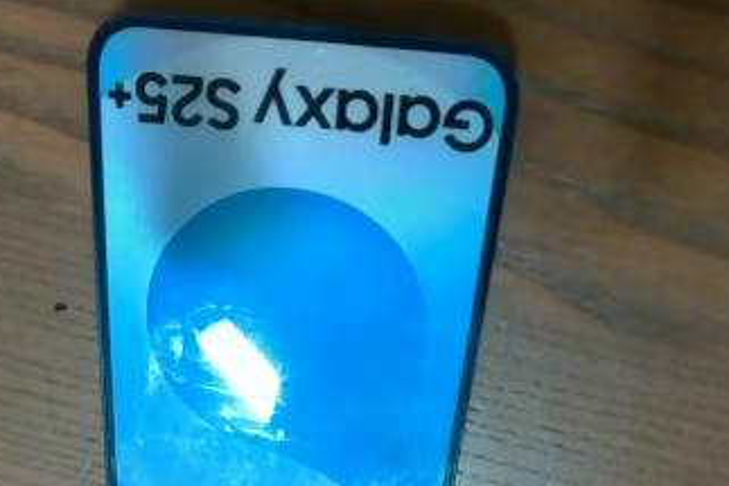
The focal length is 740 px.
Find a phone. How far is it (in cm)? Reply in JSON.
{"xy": [299, 143], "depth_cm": 13.1}
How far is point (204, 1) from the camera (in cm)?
13.2
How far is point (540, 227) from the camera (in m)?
0.141
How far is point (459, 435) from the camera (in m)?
0.152
